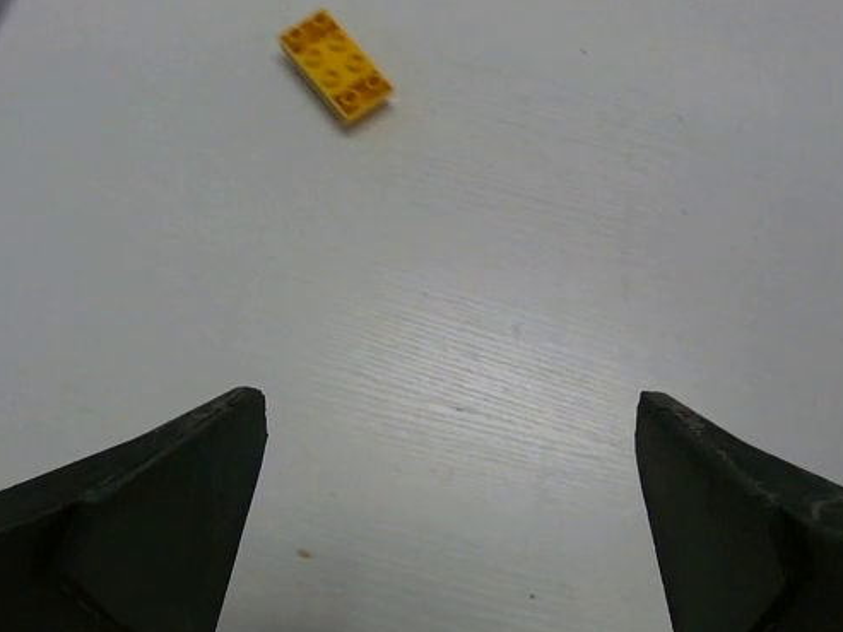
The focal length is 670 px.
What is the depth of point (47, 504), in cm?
8.3
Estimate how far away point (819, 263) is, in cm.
38.1
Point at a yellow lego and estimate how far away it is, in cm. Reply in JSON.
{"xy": [325, 55], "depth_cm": 36.3}
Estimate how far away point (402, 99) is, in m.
0.382
